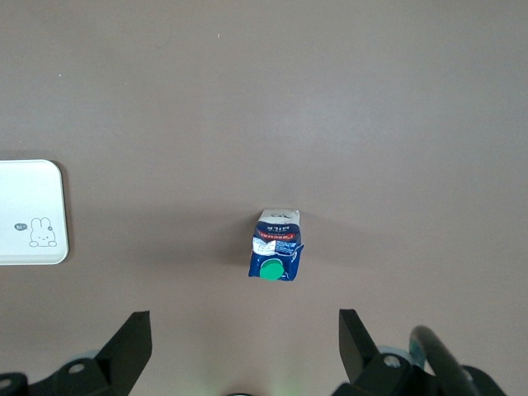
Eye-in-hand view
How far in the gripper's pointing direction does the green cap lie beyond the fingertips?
Only counting the approach direction, the green cap is forward of the fingertip plane by 0.287 m.

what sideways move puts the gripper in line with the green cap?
Laterally, the green cap lies away from the gripper tips by 0.023 m to the right.

